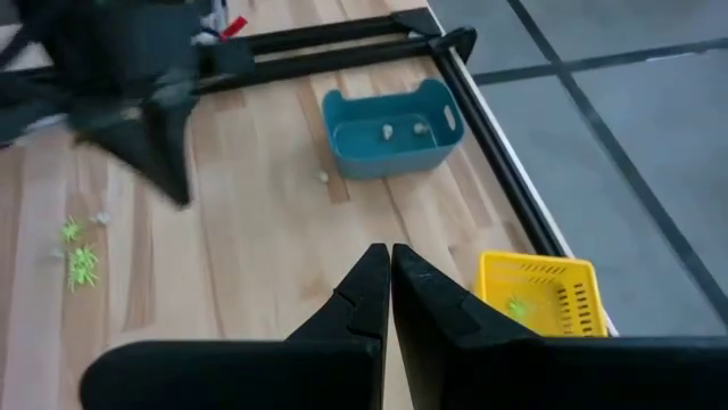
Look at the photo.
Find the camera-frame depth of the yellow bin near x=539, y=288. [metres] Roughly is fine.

Approximately 0.39 metres.

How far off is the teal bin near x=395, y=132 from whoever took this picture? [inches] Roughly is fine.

19 inches, roughly.

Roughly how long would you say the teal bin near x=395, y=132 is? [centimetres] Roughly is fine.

About 16 centimetres, I think.

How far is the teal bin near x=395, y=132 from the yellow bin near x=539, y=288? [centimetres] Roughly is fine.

My estimate is 25 centimetres.

